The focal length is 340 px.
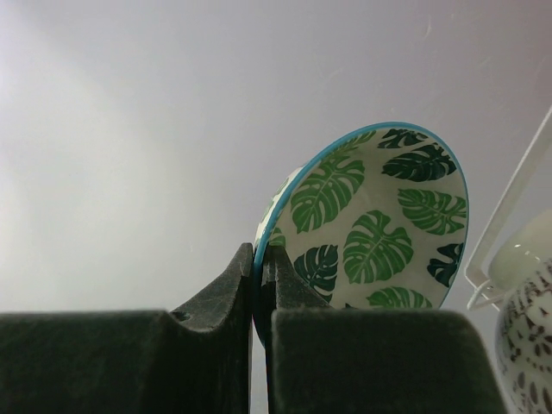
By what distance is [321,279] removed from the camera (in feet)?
0.598

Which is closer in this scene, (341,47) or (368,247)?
(368,247)

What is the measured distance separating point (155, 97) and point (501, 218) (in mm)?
421

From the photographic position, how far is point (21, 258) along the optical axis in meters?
0.575

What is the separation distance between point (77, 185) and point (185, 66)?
0.826ft

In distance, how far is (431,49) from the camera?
364 millimetres

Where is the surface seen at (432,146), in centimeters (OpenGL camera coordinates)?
(7.3, 3.0, -16.0)

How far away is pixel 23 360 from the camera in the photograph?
3.1 centimetres

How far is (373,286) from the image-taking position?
0.192m

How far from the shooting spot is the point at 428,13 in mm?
359

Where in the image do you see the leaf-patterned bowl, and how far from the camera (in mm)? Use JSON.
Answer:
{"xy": [371, 228], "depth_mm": 188}

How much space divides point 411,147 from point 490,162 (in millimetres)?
266

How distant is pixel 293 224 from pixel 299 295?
80mm

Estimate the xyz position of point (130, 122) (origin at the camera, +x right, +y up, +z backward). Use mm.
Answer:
(-204, 120, -470)

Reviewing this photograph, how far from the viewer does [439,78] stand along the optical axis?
0.367 meters

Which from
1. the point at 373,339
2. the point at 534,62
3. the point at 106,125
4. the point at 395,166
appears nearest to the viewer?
the point at 373,339

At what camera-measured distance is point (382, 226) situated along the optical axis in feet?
0.618

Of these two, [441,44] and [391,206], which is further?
[441,44]
